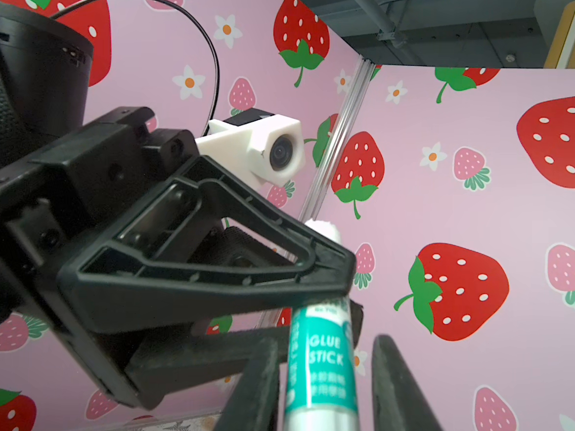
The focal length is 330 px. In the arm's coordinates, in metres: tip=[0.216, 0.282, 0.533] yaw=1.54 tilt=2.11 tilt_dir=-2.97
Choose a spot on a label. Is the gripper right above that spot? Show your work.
Label: at (324, 349)
Spot straight below the gripper: (325, 358)
Error right in the image: about -0.003 m
Error up in the image: about -0.013 m, ignoring height (the point only appears above the landing spot because of the viewpoint)
Image right, in the arm's axes = (cos(yaw), sin(yaw)) = (cos(1.54), sin(1.54)) = (0.031, 1.000)
Image up, in the arm's axes = (-sin(yaw), cos(yaw)) = (-1.000, 0.031)
Move = error right * image right + error up * image up = -0.003 * (0.031, 1.000) + (-0.013) * (-1.000, 0.031) = (0.013, -0.003) m
Target = tip + move = (0.216, 0.282) + (0.013, -0.003) = (0.229, 0.279) m
Length of the move = sqrt(0.013^2 + (-0.003)^2) = 0.013 m
Lined up (within 0.02 m)? 0.013 < 0.02, so yes
